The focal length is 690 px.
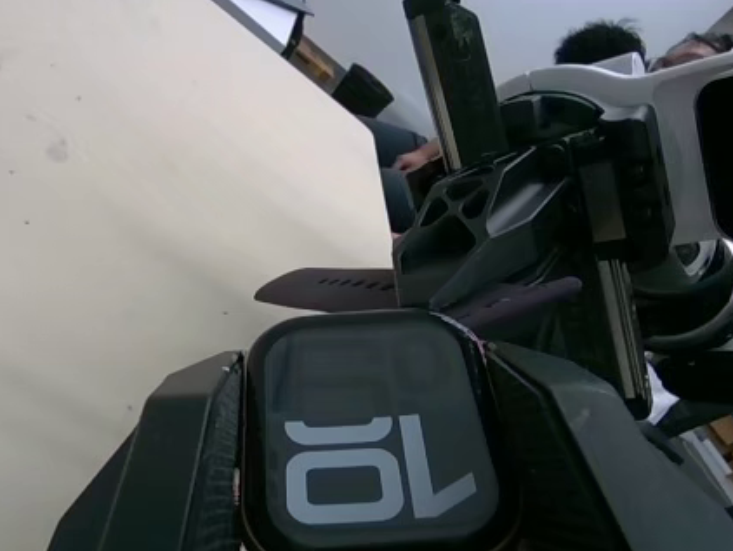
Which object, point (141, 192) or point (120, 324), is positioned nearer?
point (120, 324)

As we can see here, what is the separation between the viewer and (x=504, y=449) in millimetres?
86

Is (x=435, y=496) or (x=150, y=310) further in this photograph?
(x=150, y=310)

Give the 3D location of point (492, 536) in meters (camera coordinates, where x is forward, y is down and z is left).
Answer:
(0.077, 0.030, -0.014)

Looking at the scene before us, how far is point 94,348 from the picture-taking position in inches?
8.26

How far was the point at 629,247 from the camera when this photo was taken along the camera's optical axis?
0.162m

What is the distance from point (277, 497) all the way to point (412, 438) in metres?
0.019

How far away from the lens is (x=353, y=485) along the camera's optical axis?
3.21 inches

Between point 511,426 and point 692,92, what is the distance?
102 mm

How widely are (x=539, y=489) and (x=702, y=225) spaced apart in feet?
0.340

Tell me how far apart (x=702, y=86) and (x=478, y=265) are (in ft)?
0.231

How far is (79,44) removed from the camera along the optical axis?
1.187ft

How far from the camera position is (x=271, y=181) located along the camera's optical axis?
41.9cm

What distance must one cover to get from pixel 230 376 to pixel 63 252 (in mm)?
168

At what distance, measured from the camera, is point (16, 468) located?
161 mm

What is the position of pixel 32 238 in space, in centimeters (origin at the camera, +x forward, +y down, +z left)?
(22.5, -1.3, 11.5)

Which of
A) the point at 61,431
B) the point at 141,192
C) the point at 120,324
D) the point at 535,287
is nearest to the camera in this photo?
the point at 535,287

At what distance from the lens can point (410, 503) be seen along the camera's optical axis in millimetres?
80

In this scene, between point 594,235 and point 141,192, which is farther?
point 141,192

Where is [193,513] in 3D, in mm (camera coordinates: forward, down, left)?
(62, 22, 16)

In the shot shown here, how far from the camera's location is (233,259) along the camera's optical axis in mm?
315

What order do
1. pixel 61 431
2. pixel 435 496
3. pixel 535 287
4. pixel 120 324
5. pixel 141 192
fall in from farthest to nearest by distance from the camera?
1. pixel 141 192
2. pixel 120 324
3. pixel 61 431
4. pixel 535 287
5. pixel 435 496
